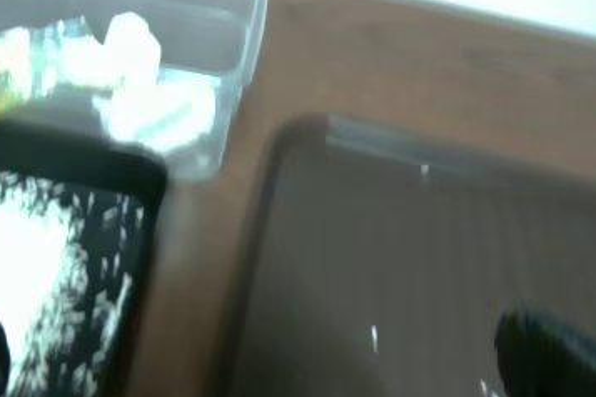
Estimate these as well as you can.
remaining end effector advance to the black tray near (131, 171) (inches) = 9.3
L/R offset from the jaws to the black tray near (131, 171) (inches) = left 3.0
